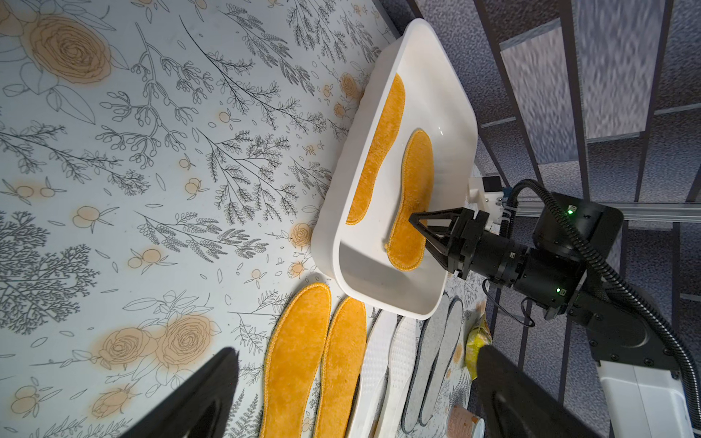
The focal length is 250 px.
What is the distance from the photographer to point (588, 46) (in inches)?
14.48

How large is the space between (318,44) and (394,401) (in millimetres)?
521

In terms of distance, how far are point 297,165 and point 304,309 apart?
16.0 cm

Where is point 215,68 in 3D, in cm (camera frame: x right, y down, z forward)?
(-12.7, -12.8, 22.6)

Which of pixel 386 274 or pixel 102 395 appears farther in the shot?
pixel 386 274

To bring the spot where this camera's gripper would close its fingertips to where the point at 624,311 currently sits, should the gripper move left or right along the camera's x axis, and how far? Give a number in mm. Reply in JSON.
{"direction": "right", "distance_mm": 250}

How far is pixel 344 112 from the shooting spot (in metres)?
0.331

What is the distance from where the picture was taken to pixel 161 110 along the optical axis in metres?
0.201

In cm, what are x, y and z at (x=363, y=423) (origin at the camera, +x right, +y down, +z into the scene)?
(1.4, 29.5, 37.6)

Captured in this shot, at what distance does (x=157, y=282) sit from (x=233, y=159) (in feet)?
0.390

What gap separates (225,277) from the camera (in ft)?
0.786

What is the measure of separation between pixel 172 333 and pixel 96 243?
8.9 cm

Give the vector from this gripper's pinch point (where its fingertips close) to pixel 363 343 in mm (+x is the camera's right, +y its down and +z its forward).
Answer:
(14, 126, 274)

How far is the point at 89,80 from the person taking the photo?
173 millimetres

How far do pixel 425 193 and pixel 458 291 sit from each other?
11.36 inches

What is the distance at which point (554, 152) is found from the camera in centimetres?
57.8

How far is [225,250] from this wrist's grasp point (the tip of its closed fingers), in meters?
0.191

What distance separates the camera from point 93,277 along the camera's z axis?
17.9 cm

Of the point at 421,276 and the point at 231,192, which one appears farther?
the point at 421,276

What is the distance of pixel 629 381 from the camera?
0.725 feet

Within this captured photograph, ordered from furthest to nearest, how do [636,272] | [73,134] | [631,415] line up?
1. [636,272]
2. [631,415]
3. [73,134]

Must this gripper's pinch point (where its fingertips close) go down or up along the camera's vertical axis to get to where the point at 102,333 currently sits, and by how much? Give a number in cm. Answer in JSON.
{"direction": "down", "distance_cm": 3.1}

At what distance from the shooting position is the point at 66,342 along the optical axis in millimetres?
172

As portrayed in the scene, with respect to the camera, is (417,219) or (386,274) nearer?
(417,219)

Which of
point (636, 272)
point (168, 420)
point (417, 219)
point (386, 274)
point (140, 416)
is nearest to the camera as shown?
point (168, 420)

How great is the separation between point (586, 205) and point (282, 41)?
0.359 m

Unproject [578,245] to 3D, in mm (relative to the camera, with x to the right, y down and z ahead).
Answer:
(228, 26, 250)
